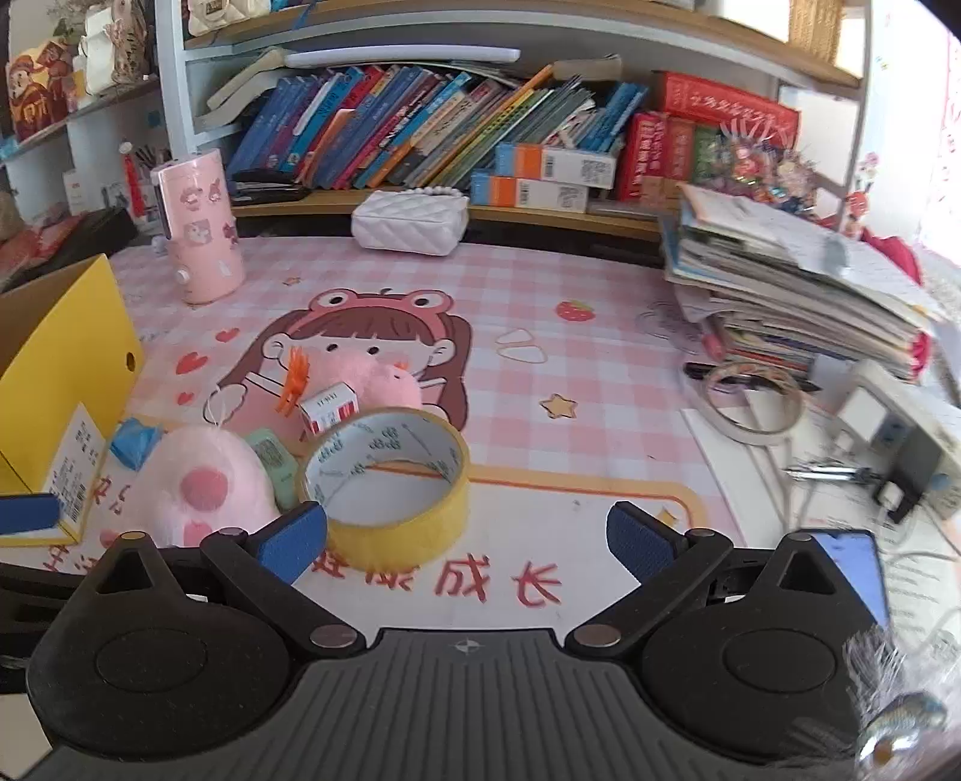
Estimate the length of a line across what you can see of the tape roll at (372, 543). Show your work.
True size ≈ 8.8 cm
Edge pixels: (350, 417), (436, 557)
Size in the image = sqrt((436 - 350)^2 + (557 - 417)^2) = 164 px
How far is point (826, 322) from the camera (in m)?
0.288
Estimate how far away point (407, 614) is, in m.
0.199
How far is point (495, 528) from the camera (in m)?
0.237
